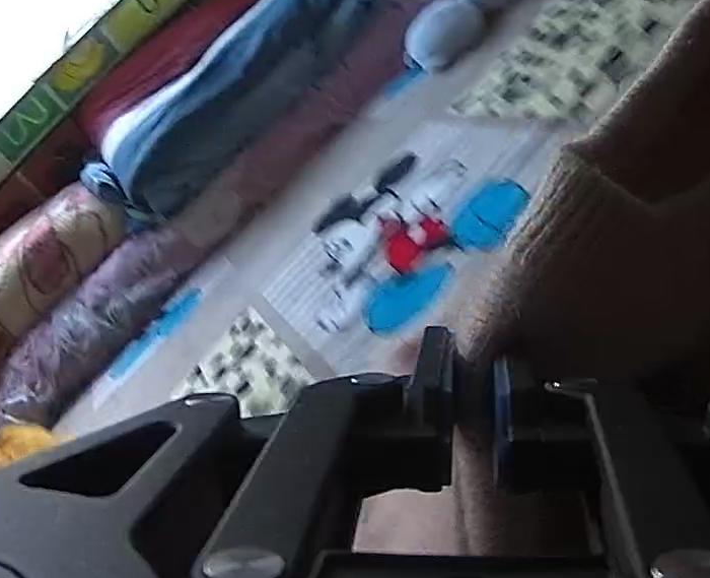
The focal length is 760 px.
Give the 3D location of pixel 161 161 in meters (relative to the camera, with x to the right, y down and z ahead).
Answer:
(-0.322, -0.202, 1.214)

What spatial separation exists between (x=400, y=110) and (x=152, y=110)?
479 mm

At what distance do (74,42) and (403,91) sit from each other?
0.827 meters

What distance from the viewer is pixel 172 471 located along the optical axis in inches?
3.25

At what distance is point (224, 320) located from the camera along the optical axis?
948 mm

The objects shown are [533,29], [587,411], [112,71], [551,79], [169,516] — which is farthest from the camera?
[112,71]

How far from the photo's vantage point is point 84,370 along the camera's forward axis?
118.2 centimetres

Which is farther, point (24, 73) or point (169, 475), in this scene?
point (24, 73)

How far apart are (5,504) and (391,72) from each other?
1174 millimetres

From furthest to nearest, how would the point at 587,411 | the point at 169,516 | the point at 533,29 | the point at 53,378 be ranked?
the point at 53,378, the point at 533,29, the point at 587,411, the point at 169,516

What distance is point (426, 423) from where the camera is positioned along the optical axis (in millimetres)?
109

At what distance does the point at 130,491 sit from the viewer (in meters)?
0.078

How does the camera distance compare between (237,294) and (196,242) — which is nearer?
(237,294)

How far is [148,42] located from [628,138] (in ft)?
5.115

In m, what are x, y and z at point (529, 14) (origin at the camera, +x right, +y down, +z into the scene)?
(0.230, -0.364, 0.945)

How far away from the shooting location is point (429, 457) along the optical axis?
106 millimetres

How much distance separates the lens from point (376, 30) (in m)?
1.225

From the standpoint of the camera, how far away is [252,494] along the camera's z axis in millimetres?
79

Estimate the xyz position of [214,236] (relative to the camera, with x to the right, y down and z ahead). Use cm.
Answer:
(-22.4, -8.0, 119.2)

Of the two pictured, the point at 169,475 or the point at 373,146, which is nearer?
the point at 169,475

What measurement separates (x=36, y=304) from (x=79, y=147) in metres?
0.434

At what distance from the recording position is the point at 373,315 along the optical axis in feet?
2.250

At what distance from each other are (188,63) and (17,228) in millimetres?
469
